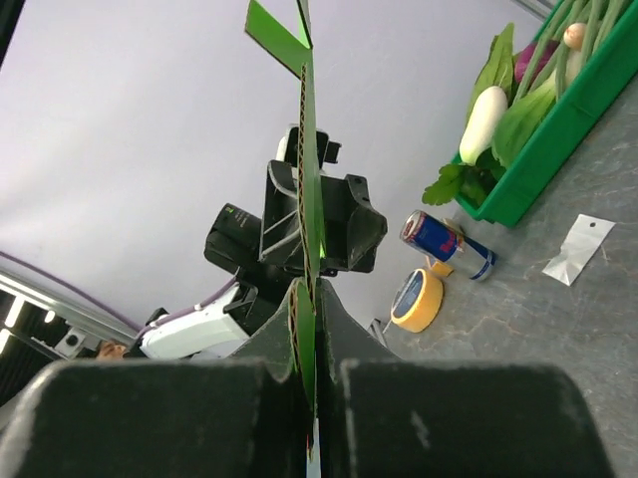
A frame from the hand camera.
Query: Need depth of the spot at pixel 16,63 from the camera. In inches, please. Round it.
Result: 31 inches
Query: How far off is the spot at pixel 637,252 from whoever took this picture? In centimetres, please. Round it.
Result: 36 centimetres
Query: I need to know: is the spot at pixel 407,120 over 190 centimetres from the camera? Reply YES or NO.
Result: NO
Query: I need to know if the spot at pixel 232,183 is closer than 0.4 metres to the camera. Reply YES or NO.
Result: NO
